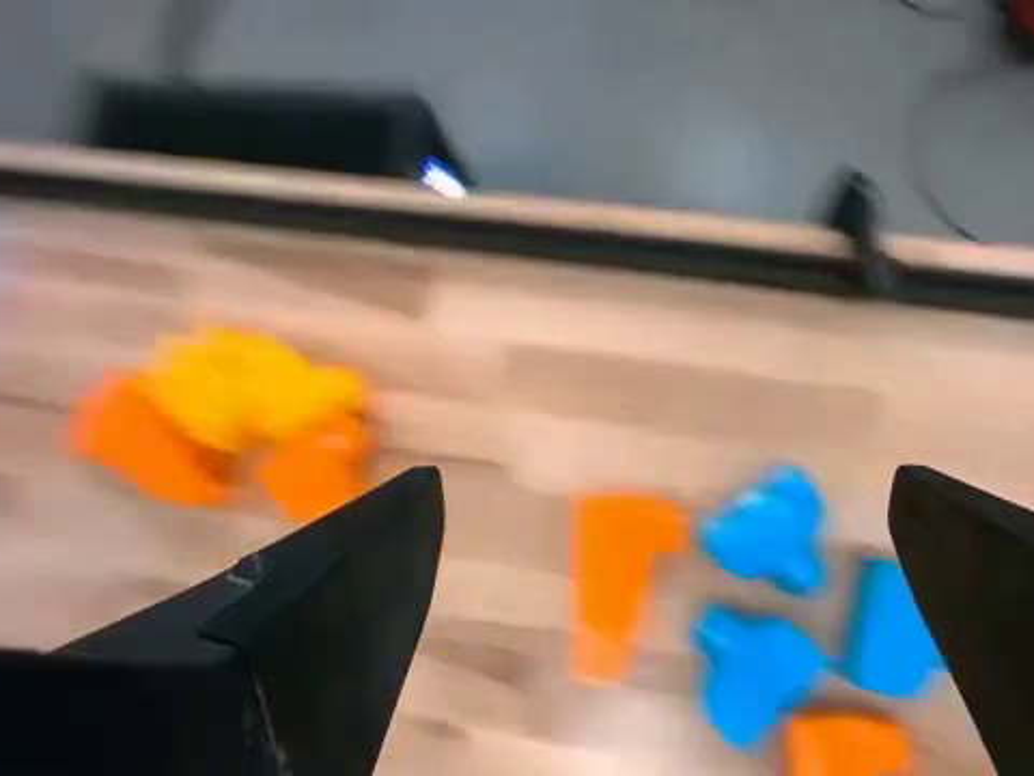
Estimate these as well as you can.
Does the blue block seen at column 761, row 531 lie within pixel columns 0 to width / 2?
no

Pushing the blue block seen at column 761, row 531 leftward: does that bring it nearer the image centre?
yes

